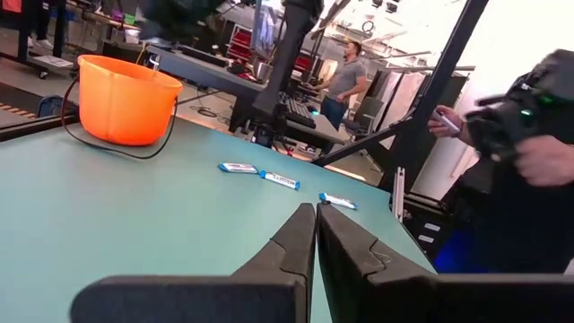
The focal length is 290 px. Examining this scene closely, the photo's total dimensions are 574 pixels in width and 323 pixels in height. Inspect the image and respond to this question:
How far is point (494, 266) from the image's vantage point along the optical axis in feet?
2.610

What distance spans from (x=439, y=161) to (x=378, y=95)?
1791mm

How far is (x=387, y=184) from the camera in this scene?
87.4 cm

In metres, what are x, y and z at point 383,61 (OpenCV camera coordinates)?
(1.641, -1.794, 5.053)

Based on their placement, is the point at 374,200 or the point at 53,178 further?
the point at 374,200

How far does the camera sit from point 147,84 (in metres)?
0.510

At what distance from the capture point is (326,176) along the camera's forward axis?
83.5 cm

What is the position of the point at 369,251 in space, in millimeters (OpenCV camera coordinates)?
(19, 20, 67)

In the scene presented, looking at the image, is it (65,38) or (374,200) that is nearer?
(374,200)

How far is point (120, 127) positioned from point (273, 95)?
0.343 m

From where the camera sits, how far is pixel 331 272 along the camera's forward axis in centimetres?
8.2

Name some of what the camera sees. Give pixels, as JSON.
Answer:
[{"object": "person", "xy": [345, 76]}]

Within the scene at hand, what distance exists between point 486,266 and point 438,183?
3.233 m

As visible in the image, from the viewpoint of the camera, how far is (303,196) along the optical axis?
654 millimetres

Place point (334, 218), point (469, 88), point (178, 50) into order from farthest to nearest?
1. point (469, 88)
2. point (178, 50)
3. point (334, 218)

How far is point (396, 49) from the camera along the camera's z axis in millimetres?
4980

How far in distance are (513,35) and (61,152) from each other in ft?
13.655

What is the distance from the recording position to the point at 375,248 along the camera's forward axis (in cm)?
6.9
